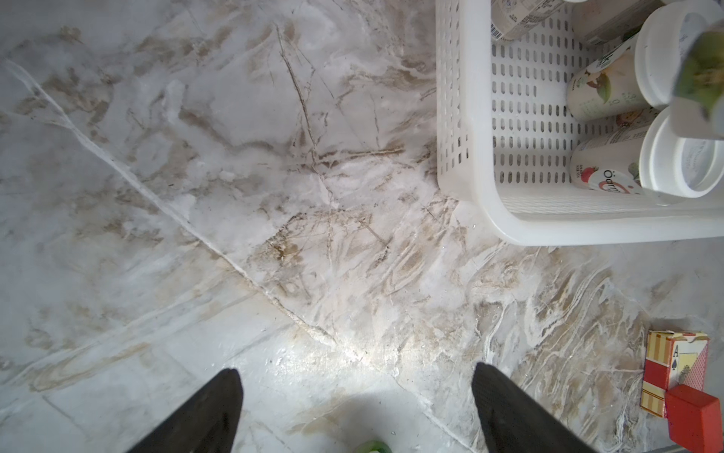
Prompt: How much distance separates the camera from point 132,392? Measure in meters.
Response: 0.191 m.

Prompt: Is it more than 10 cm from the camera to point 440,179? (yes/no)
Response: yes

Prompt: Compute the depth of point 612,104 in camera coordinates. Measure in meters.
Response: Looks like 0.226 m.

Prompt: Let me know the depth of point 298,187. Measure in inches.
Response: Close to 8.3 in.

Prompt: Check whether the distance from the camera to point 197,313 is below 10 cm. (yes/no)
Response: no

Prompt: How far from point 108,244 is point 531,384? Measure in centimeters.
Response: Roughly 40.4 cm in a straight line.

